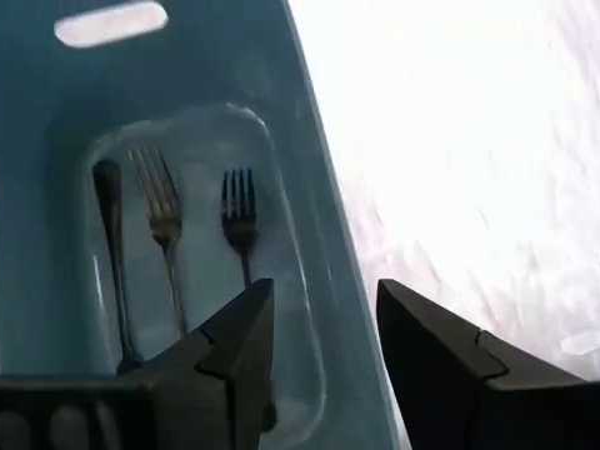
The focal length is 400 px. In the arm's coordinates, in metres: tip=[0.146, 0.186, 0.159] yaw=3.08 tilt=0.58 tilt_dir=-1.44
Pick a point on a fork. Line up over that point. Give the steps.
Fork: at (154, 180)
Going straight down, the gripper lands at: (331, 308)
Offset right in the picture ≈ -0.128 m
Offset up in the picture ≈ 0.091 m
Picture right, in the arm's axes = (cos(yaw), sin(yaw)) = (cos(3.08), sin(3.08)) = (-0.998, 0.062)
Picture up, in the arm's axes = (-sin(yaw), cos(yaw)) = (-0.062, -0.998)
Move = offset right · picture right + offset up · picture up = -0.128 · (-0.998, 0.062) + 0.091 · (-0.062, -0.998) = (0.122, -0.099) m
Target = tip + move = (0.146, 0.186) + (0.122, -0.099) = (0.268, 0.087) m
Length of the move = √(0.122² + (-0.099)²) = 0.157 m
Already lined up (within 0.02 m)? 0.157 ≥ 0.02, so no
